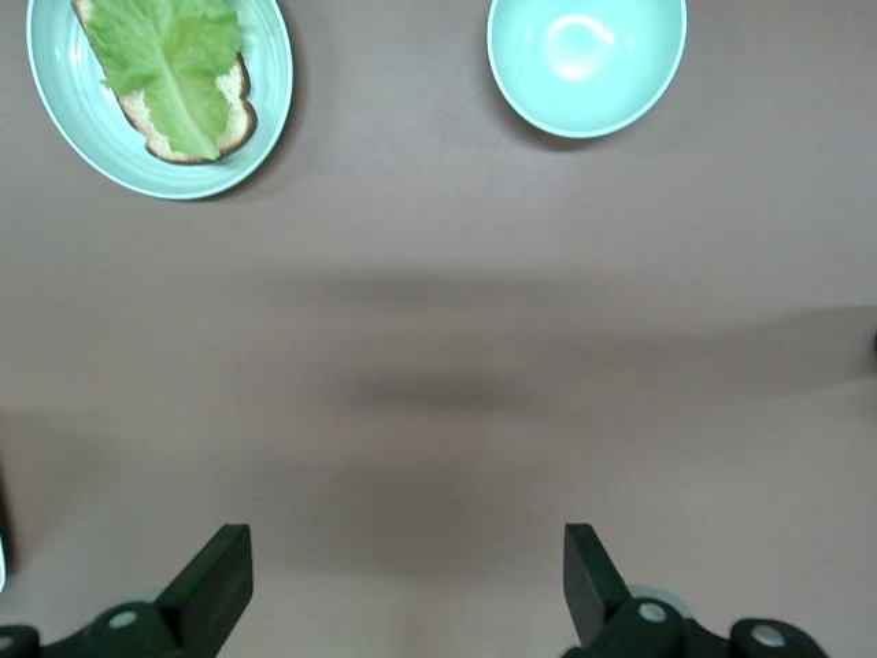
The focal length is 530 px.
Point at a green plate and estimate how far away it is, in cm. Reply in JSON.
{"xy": [267, 110], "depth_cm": 42.3}
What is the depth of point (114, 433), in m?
0.513
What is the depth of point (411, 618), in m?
0.562
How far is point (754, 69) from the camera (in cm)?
41.2
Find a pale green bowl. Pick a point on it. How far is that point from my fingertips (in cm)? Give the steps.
Where the fingertips would meet: at (409, 535), depth ≈ 16.4 cm
Pale green bowl: at (585, 62), depth ≈ 40.6 cm
Forward = object depth - fingertip depth = 40.6 - 16.4 = 24.2 cm
Right of the fingertips ≈ 12.0 cm
Down from the fingertips ≈ -27.2 cm
Distance = √(forward² + right² + down²) = √(24.2² + 12.0² + (-27.2)²) = 38.3 cm
